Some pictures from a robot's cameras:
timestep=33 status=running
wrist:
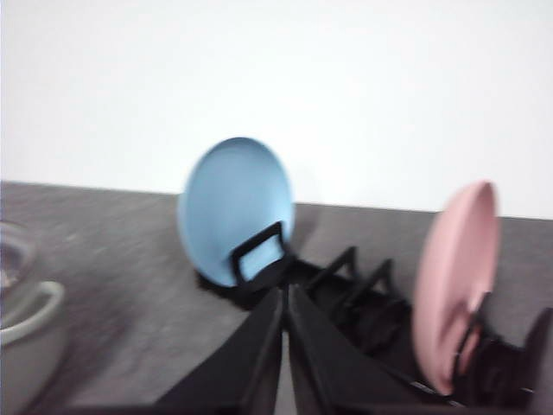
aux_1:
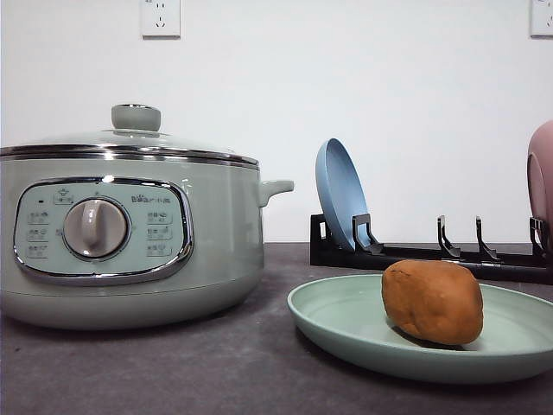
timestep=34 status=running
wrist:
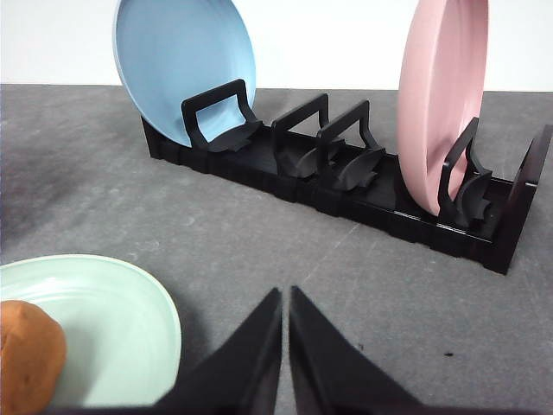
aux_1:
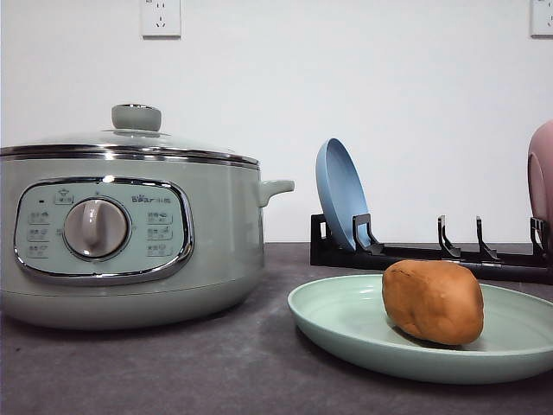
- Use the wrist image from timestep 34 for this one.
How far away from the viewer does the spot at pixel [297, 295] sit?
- 12.0 cm
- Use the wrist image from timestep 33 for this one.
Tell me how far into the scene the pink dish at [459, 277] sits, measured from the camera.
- 41.6 cm
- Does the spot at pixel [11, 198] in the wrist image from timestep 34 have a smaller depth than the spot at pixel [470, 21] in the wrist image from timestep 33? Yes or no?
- yes
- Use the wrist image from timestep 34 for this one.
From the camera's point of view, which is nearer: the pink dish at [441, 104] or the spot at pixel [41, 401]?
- the spot at pixel [41, 401]
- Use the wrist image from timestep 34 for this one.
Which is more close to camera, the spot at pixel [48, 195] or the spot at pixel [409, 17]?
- the spot at pixel [48, 195]
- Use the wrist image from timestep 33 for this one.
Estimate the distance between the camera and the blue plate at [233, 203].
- 54.7 cm
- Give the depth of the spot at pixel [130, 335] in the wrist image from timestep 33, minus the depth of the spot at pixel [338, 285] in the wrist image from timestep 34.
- 18.0 cm
